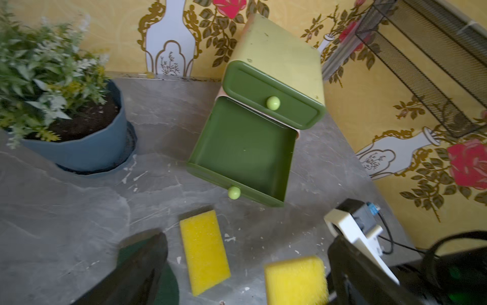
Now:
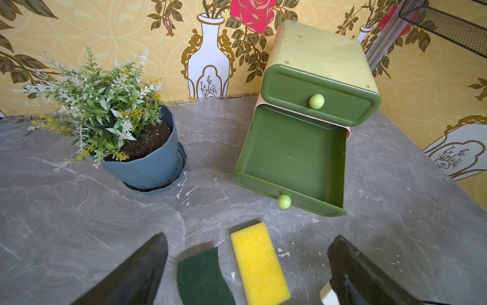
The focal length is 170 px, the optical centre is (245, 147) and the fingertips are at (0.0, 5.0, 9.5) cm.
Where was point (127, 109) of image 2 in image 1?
[59, 81]
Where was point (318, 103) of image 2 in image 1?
[275, 105]
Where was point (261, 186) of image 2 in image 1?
[214, 177]
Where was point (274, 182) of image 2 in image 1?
[226, 175]
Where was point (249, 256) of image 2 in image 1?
[196, 242]
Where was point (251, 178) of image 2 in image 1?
[204, 170]
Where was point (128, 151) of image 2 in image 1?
[61, 129]
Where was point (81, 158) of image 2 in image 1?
out of view
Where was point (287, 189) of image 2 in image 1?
[238, 182]
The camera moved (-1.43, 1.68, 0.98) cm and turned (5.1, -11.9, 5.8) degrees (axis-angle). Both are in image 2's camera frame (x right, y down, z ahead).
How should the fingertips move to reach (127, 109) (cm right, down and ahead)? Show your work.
Match in image 1: (59, 81)
Lens distortion: small, but non-square pixels can throw off triangulation
Depth by eye: about 24.1 cm
Right of the camera: about -16.7 cm
Down from the camera: about -5.1 cm
From the fingertips = (right, down, depth) - fingertips = (-16.7, -5.1, 24.1) - (0.0, 5.0, 9.5) = (-16.7, -10.1, 14.6) cm
If I closed now, would that point be between the fingertips? no
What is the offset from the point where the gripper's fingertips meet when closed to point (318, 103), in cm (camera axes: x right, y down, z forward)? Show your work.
Match in image 1: (275, 105)
Lens distortion: small
With the camera's turn undone = (275, 105) rotated by (-5.1, 11.9, -5.8) degrees = (308, 114)
Parallax in y = 114 - 103 = 11 px
Pixels from centre = 114 - 147 = -33 px
Depth = (focal length * move down - pixels from centre * move ahead) / parallax = (170 * 1.68 - (-33) * 0.98) / 11 = (285.6 - (-32.34)) / 11 = 317.94 / 11 = 28.9 cm
Right of the camera: about 12.5 cm
Down from the camera: about -7.0 cm
From the fingertips = (right, down, depth) - fingertips = (12.5, -7.0, 28.9) - (0.0, 5.0, 9.5) = (12.5, -12.0, 19.4) cm
If I closed now, would that point be between the fingertips? no
